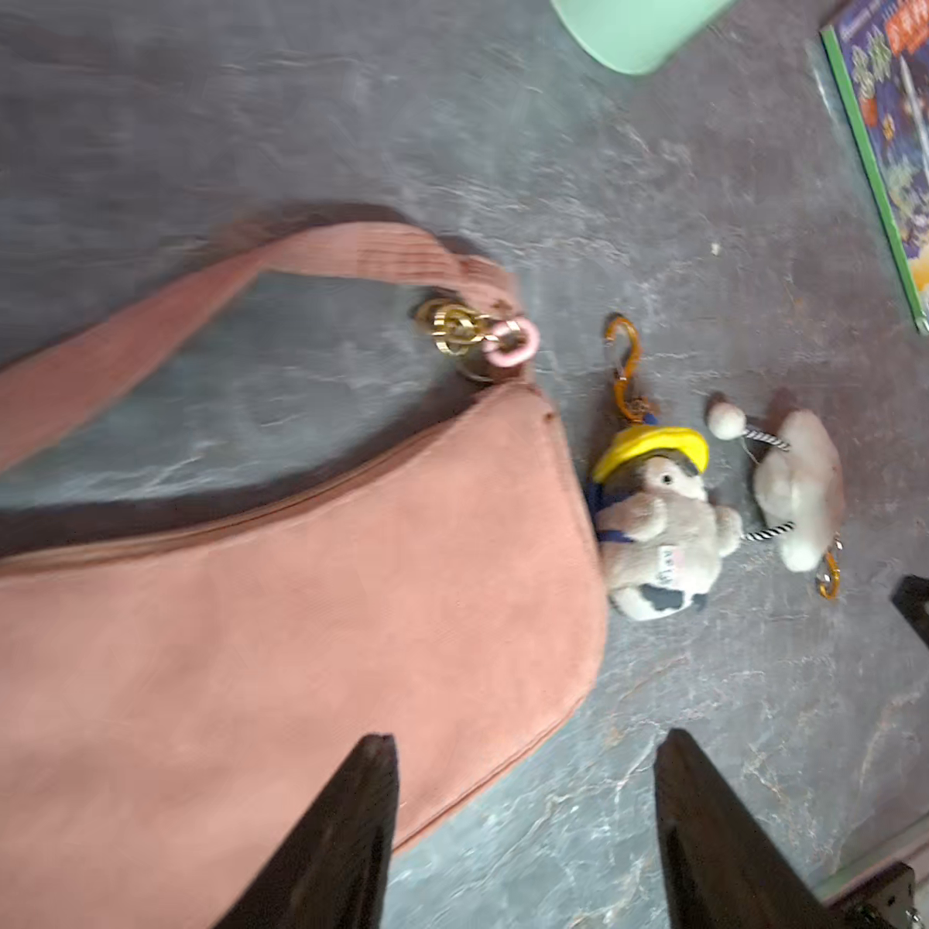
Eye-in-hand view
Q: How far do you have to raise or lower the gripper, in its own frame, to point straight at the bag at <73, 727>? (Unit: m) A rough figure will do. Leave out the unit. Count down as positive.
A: 0.05
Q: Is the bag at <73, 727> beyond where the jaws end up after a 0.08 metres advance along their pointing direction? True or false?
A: False
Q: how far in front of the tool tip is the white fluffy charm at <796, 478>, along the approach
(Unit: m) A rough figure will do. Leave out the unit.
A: 0.22
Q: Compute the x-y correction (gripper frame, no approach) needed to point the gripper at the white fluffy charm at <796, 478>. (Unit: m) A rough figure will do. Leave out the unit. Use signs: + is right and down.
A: (0.17, 0.07)
